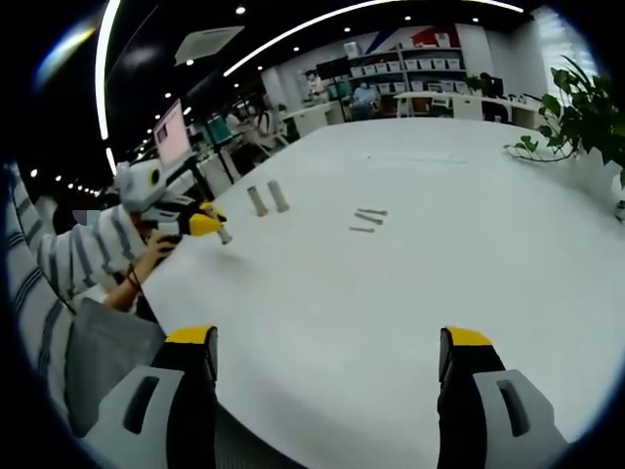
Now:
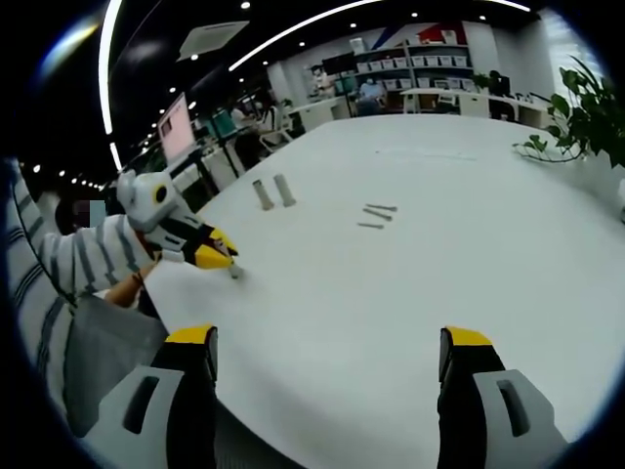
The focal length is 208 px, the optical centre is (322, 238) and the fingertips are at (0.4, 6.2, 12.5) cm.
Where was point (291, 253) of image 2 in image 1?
[285, 257]
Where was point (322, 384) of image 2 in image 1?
[318, 383]
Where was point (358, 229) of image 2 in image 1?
[350, 233]
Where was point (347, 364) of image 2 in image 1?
[342, 364]
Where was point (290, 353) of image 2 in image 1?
[287, 352]
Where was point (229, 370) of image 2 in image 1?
[228, 371]
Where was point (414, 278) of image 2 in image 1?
[406, 280]
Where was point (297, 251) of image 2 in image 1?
[291, 255]
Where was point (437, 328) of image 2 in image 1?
[435, 329]
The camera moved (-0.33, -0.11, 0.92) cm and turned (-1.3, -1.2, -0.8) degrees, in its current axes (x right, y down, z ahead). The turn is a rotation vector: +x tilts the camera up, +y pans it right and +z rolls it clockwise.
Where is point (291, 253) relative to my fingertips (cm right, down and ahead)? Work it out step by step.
Match in image 1: (285, 257)
Lens distortion: small
With the camera's turn undone = (285, 257) rotated by (1.3, 1.2, 0.8) degrees = (289, 252)
Shift in x = 289 − 291 = -2 px, too small to triangulate
Estimated depth ≈ 29.6 cm
Right of the camera = (x − centre x) × depth ÷ focal length = (291 − 322) × 29.6 ÷ 208 = -4.4 cm
Down from the camera = (y − centre y) × depth ÷ focal length = (253 − 238) × 29.6 ÷ 208 = 2.1 cm
Offset = (right, down, depth) − fingertips = (-4.4, 2.1, 29.6) − (0.4, 6.2, 12.5) = (-4.8, -4.1, 17.1) cm
Is that point where the fingertips would close? no
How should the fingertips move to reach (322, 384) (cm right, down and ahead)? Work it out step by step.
Match in image 1: (318, 383)
Lens distortion: too large to triangulate
Estimated depth ≈ 15.0 cm
Right of the camera ≈ 0.0 cm
Down from the camera ≈ 12.8 cm
Offset = (right, down, depth) − fingertips = (0.0, 12.8, 15.0) − (0.4, 6.2, 12.5) = (-0.4, 6.6, 2.5) cm
Is that point where the fingertips would close? no
